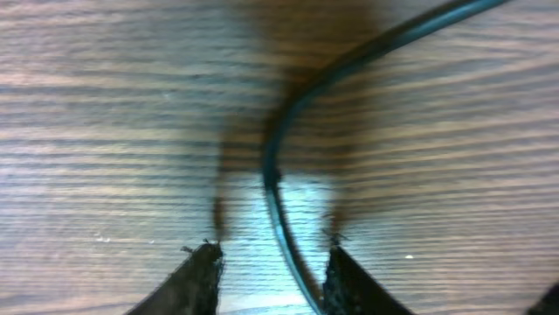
distance from camera to the spot at pixel <191, 236>?
Options: 10.4 cm | 80.0 cm | 20.5 cm | 40.5 cm
10.4 cm
I'm wondering how far the spot at pixel <157, 64> is from the spot at pixel <31, 109>.
Options: 4.3 cm | 2.1 cm
4.3 cm
Is the spot at pixel <157, 64> out past 18 cm from the camera?
Options: Yes | No
No
Report the depth value at the spot at pixel <86, 263>.
Options: 11.4 cm | 19.0 cm
11.4 cm
how far is it the spot at pixel <462, 155> to the spot at pixel <453, 276>
Options: 5.3 cm | 9.3 cm
5.3 cm
